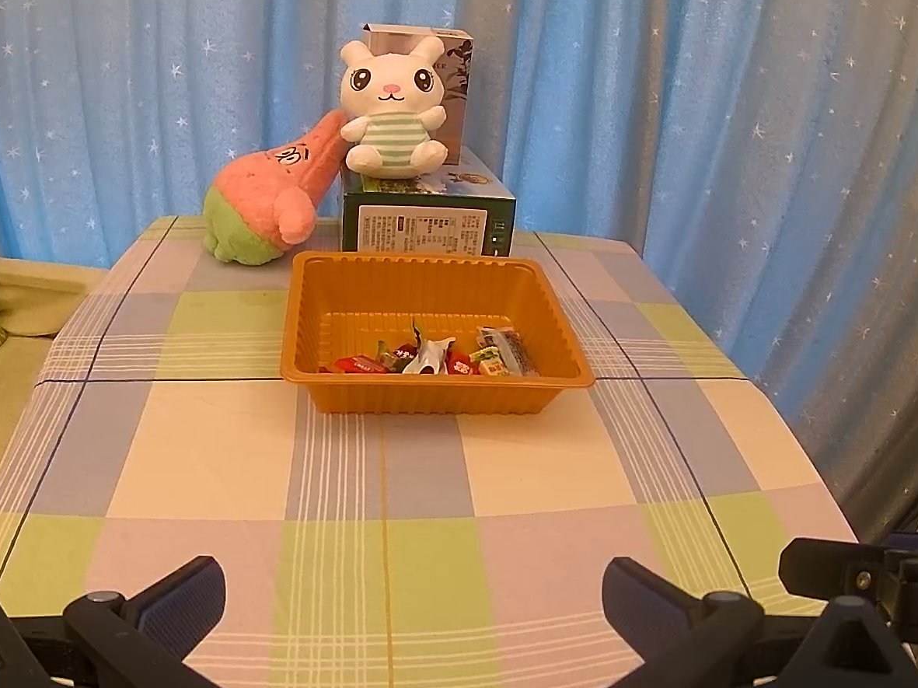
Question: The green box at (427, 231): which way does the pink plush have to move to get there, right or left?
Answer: Right.

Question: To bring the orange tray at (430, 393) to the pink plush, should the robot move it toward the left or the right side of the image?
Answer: Left.

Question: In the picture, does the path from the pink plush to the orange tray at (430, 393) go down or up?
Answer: Down.

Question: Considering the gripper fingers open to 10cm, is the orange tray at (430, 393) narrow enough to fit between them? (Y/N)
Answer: N.

